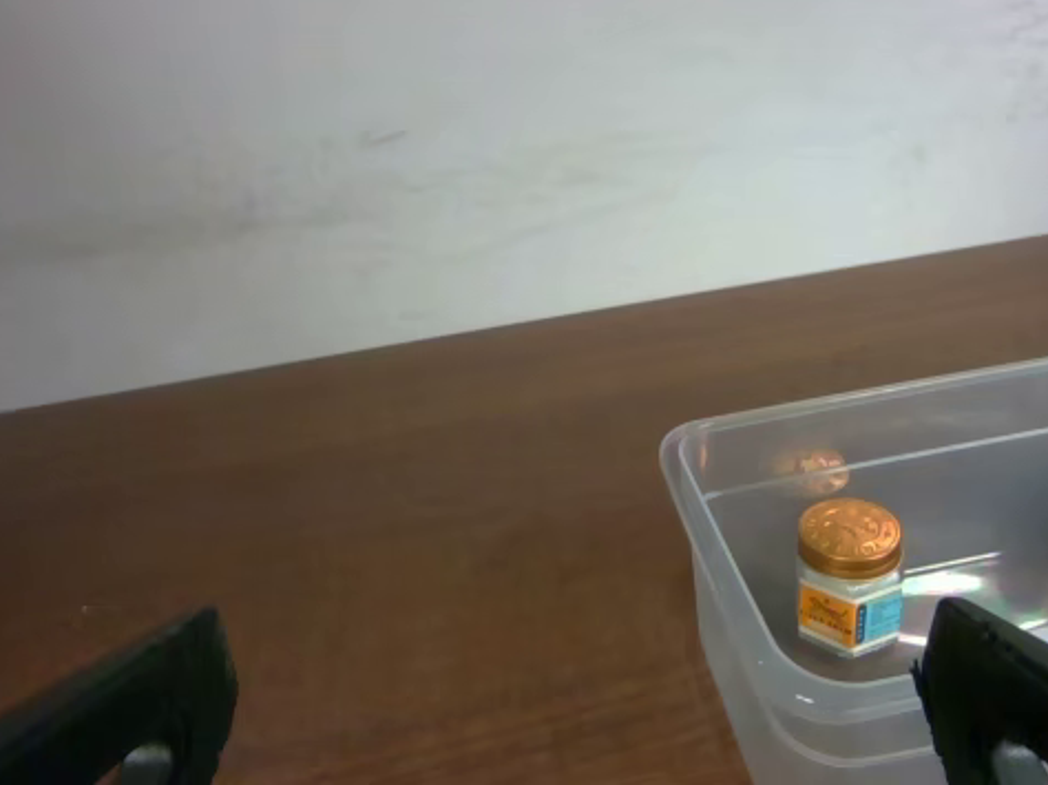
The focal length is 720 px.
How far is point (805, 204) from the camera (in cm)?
63.2
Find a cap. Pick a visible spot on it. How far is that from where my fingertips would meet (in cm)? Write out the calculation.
Where the fingertips would meet: at (576, 643), depth ≈ 9.5 cm
Cap: at (850, 529), depth ≈ 28.2 cm
Forward = object depth - fingertip depth = 28.2 - 9.5 = 18.7 cm
Right of the fingertips ≈ 10.6 cm
Down from the fingertips ≈ 2.2 cm
Total distance = sqrt(forward^2 + right^2 + down^2) = sqrt(18.7^2 + 10.6^2 + 2.2^2) = 21.6 cm
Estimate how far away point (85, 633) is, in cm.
35.6
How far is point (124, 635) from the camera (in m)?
0.351
